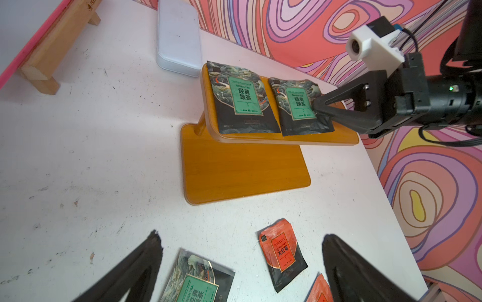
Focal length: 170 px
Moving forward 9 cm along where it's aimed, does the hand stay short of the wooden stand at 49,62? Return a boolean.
True

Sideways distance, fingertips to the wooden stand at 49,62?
Left by 22.9 cm

